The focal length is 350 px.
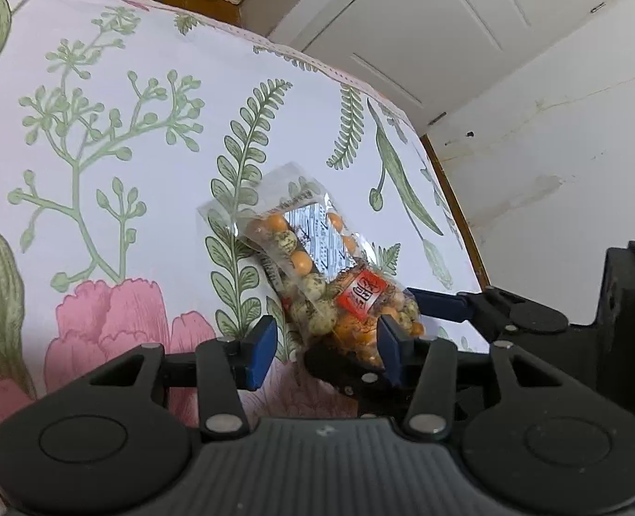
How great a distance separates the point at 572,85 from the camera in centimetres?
108.9

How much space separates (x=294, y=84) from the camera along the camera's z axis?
317 millimetres

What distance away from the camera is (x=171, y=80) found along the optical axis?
8.36 inches

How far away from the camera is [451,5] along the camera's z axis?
95.9cm

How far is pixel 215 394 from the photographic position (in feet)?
0.236

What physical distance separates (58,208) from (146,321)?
2.76 inches

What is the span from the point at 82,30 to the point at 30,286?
20.0 cm

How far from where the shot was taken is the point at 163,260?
6.30 inches

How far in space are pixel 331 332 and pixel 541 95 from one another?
1.635 metres

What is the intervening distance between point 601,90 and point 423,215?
1.445 m

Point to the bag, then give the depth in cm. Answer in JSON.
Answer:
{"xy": [315, 272], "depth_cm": 19.6}

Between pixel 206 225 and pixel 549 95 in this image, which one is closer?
pixel 206 225

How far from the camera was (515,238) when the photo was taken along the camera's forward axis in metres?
1.331

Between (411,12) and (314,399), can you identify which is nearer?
(314,399)

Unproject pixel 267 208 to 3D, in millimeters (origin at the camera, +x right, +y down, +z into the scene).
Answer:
(-32, -32, 223)

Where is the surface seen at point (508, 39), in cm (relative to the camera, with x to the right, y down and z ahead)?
(82.9, -93.9, 111.1)

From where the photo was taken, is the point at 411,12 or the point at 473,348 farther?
the point at 411,12

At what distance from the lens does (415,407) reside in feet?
0.217
